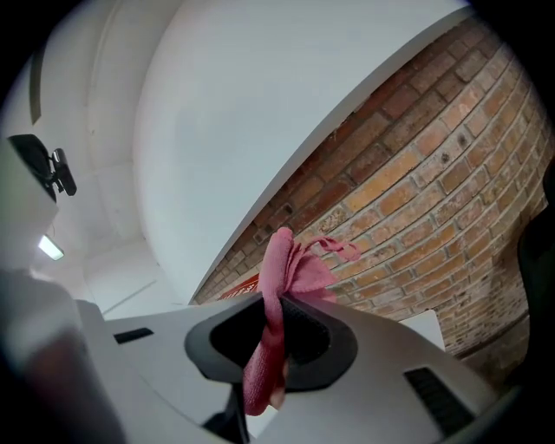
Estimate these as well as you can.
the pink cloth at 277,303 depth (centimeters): 9
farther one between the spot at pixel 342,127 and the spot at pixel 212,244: spot at pixel 212,244
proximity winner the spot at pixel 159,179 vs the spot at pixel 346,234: spot at pixel 346,234
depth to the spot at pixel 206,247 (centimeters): 55
